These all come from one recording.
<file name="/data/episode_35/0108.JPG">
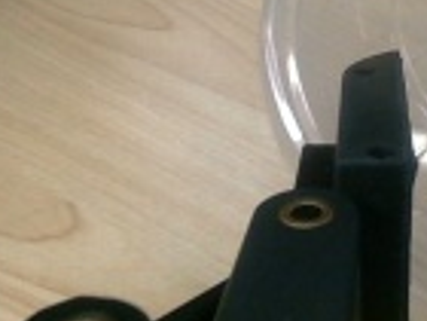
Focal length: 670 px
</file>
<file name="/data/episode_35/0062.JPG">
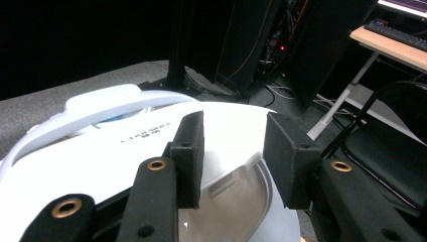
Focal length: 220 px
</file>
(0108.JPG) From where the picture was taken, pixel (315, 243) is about 0.068 meters away.
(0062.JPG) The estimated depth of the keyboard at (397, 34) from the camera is 1.082 meters.
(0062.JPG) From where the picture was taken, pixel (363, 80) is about 1.440 meters away.
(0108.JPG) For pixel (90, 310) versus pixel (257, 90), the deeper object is pixel (257, 90).
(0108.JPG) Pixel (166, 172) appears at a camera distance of 0.188 meters.
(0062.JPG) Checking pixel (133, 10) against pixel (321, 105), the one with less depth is pixel (133, 10).
